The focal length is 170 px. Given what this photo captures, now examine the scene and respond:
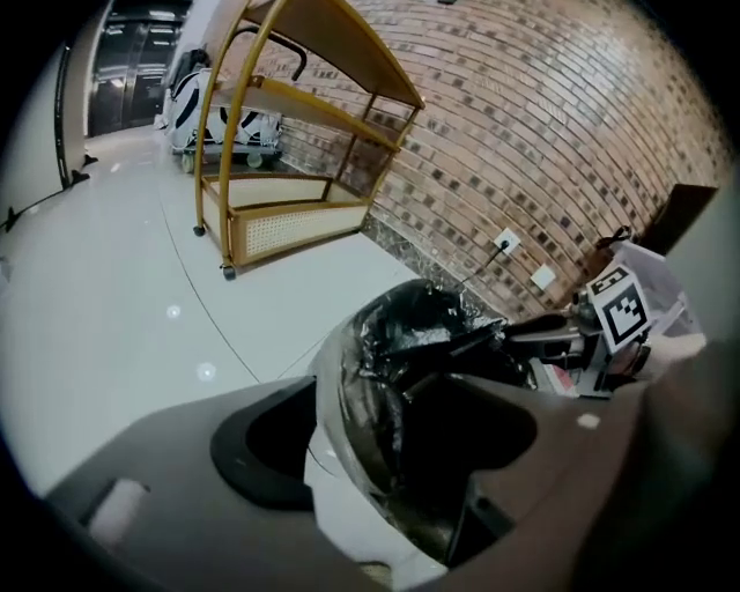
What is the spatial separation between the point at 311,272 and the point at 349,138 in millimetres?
759

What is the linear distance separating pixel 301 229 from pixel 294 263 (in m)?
0.113

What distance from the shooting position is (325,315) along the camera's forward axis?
0.475m

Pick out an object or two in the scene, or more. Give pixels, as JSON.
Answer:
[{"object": "white basket wall", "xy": [346, 509]}]

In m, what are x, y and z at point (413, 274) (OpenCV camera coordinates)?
(0.195, -0.097, 0.872)

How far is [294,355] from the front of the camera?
0.362 m

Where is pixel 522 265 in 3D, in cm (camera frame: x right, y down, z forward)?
(65.1, -12.6, 63.7)

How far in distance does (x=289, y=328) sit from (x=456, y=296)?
0.371 meters

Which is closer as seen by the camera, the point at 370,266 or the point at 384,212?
the point at 370,266

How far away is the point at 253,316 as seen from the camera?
1.219 feet

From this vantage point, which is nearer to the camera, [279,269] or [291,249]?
[279,269]

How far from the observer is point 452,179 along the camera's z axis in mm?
632

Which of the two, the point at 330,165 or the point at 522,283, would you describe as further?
the point at 330,165

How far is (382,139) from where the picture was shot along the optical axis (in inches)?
19.60

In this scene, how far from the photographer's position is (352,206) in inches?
26.09

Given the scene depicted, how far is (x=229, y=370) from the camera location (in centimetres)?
27.3

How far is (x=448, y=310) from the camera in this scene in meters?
0.225

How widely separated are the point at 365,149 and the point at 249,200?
59.7 centimetres
